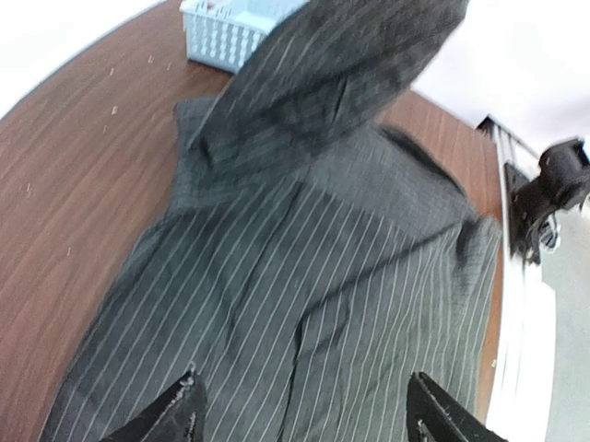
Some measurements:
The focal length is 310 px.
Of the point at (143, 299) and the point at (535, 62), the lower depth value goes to the point at (143, 299).
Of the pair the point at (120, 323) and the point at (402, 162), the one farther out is the point at (402, 162).
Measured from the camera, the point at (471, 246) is 33.2 cm away.
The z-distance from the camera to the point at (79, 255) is 23.0 cm.
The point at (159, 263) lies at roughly 24.4 cm from the camera.
